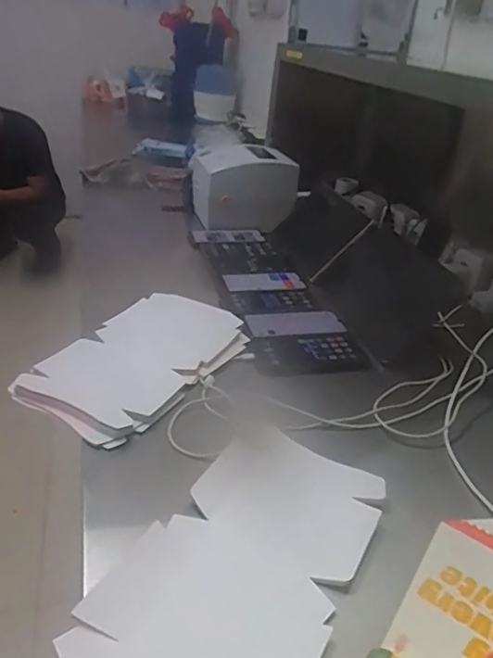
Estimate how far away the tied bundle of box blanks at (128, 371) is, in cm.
73.3
